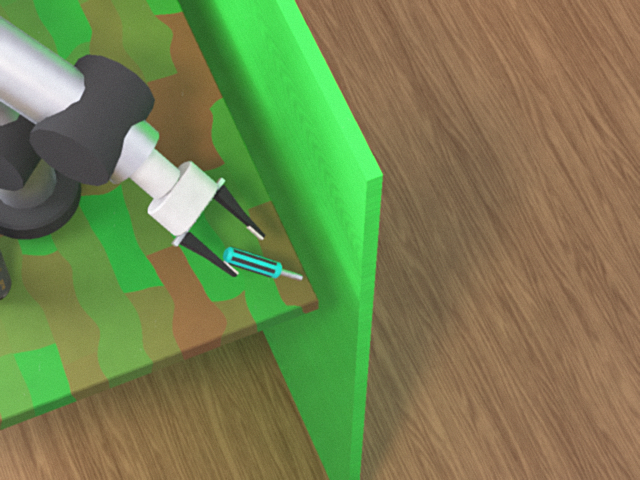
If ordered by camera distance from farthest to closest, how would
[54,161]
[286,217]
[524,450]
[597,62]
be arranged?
[597,62], [524,450], [286,217], [54,161]

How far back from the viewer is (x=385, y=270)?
3.244 metres

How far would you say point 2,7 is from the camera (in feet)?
7.865

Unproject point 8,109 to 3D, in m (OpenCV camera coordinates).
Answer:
(-0.377, -0.158, 2.044)

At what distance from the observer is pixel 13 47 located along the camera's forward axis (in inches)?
76.26

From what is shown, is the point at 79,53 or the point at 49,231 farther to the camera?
the point at 79,53

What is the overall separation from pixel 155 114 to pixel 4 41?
410 mm

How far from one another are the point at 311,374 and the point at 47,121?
978mm

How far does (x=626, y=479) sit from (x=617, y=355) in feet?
0.800

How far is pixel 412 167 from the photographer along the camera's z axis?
3.350 metres

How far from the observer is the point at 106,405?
3112 mm

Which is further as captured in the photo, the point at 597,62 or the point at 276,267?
the point at 597,62

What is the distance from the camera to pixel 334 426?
2.781 metres

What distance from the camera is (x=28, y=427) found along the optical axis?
309.1 cm

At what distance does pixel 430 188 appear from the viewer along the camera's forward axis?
10.918 feet

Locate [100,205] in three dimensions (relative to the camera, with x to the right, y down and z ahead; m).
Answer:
(-0.292, -0.046, 2.250)

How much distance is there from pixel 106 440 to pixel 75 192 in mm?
962

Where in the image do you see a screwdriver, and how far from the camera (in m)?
[257, 264], 2.097 m
